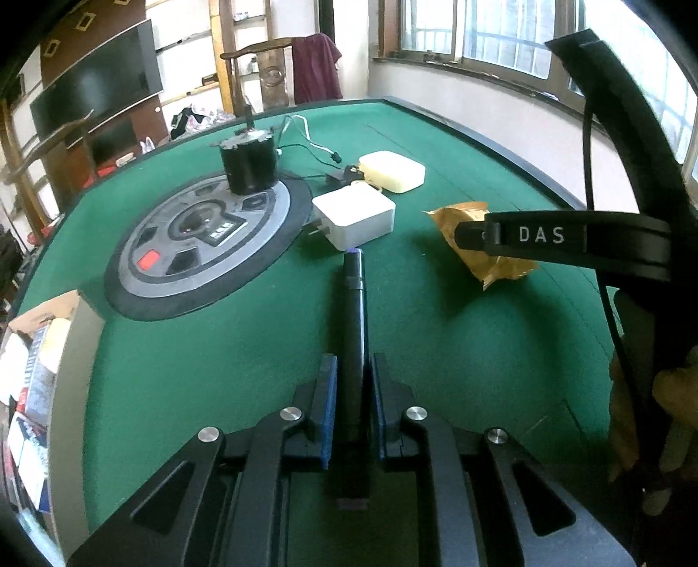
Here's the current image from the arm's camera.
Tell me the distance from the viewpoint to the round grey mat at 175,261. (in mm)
~189 millimeters

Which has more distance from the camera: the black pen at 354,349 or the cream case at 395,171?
the cream case

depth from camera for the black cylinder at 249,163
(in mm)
~222 millimeters

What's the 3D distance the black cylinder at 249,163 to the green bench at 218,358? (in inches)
~7.3 inches

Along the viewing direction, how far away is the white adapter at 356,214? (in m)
~0.178 meters

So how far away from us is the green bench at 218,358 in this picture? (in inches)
~5.4 inches

